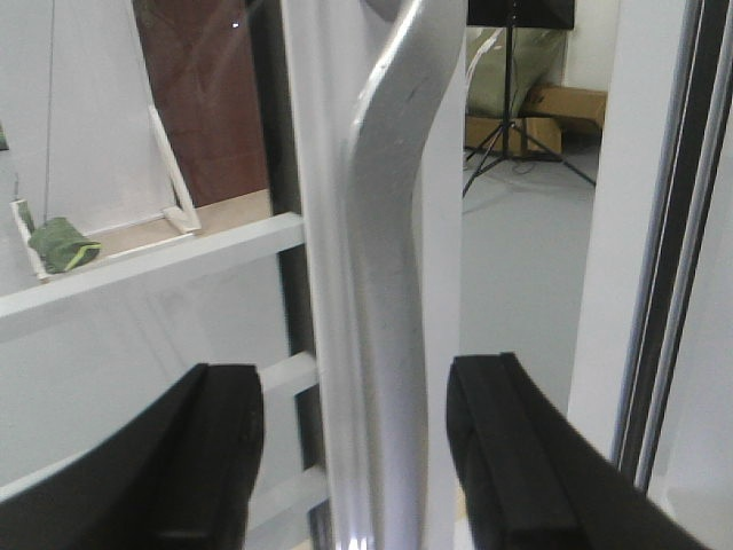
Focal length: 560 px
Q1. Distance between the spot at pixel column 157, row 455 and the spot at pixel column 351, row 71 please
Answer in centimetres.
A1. 18.0

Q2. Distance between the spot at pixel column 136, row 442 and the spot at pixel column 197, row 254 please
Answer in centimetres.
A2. 16.0

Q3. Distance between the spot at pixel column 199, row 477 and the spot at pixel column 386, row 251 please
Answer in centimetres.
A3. 16.3

